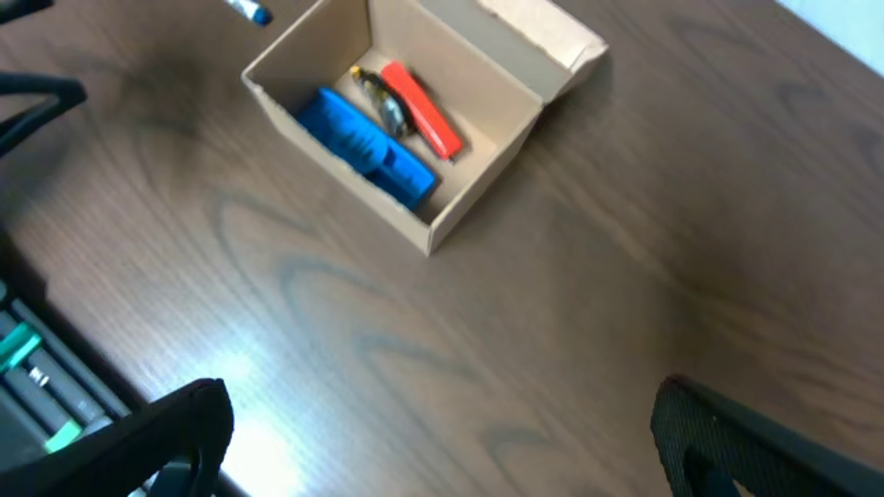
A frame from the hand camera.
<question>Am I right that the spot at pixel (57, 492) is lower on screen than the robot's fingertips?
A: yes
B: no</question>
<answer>A: yes</answer>
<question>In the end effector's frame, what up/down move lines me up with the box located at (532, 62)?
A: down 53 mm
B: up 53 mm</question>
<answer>B: up 53 mm</answer>
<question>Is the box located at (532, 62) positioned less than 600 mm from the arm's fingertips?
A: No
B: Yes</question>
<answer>B: Yes</answer>
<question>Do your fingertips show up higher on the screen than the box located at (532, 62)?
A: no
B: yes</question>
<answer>A: no</answer>
